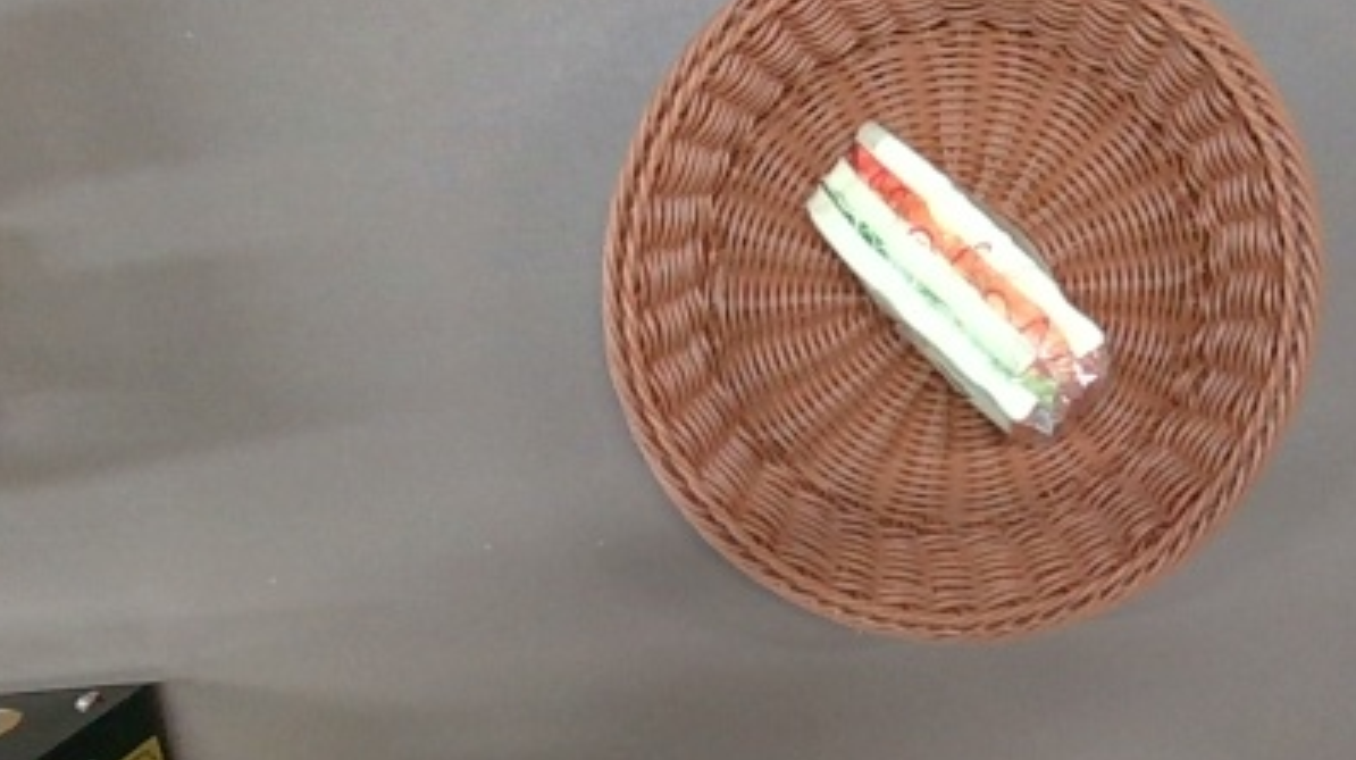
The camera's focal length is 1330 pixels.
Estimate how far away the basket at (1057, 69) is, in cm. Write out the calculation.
Actual size ~ 29.0 cm
Edges: (608, 276), (1320, 276)
Apparent size = 1320 - 608 = 712 px
Distance = focal length * actual size / apparent size = 1330 * 29.0 / 712 = 54.2 cm
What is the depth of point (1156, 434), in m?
0.582
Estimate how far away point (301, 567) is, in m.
0.612
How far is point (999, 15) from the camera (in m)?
0.543
